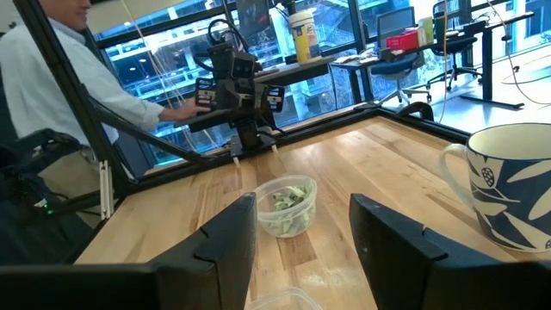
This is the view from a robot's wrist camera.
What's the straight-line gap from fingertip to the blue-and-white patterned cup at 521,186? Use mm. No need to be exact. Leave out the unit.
242
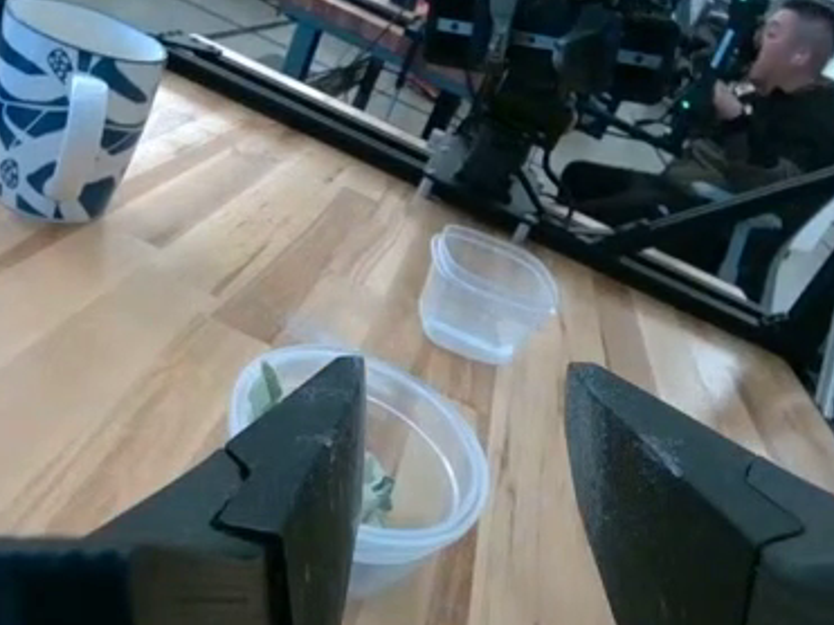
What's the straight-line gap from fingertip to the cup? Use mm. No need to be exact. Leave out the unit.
352
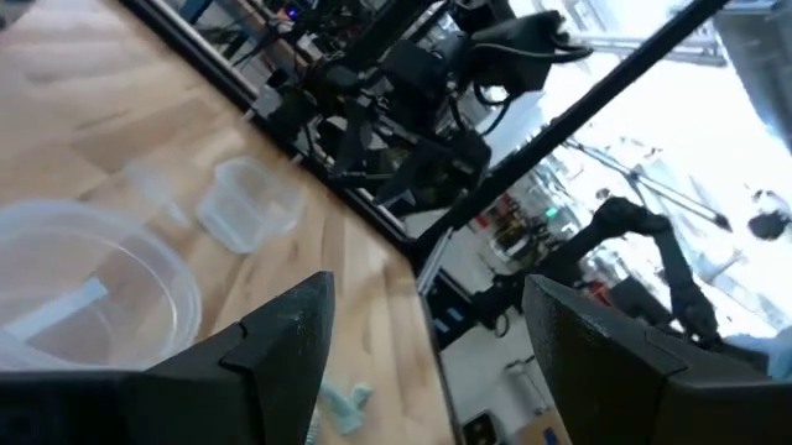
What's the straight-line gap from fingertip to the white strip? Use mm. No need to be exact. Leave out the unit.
241
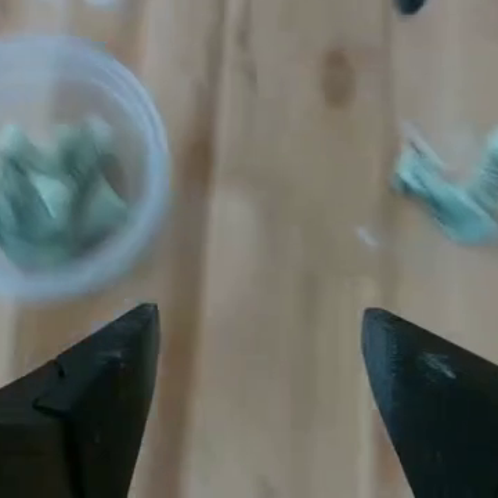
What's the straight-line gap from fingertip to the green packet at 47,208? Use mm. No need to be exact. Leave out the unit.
138
